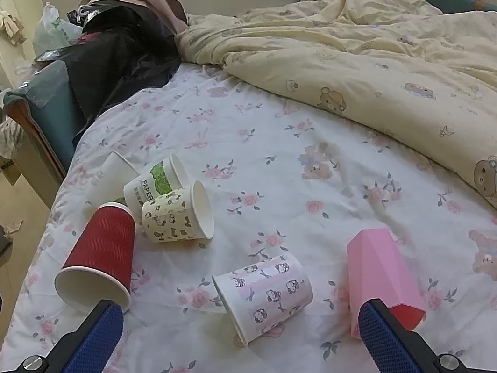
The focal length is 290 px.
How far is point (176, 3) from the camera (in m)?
0.98
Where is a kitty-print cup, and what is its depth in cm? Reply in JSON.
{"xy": [264, 295], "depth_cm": 22.6}
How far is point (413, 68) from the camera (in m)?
0.43
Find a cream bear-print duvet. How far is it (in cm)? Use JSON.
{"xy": [462, 78], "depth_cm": 38.6}
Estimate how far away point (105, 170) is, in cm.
39.2
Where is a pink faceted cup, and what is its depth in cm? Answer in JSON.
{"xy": [380, 279], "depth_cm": 21.9}
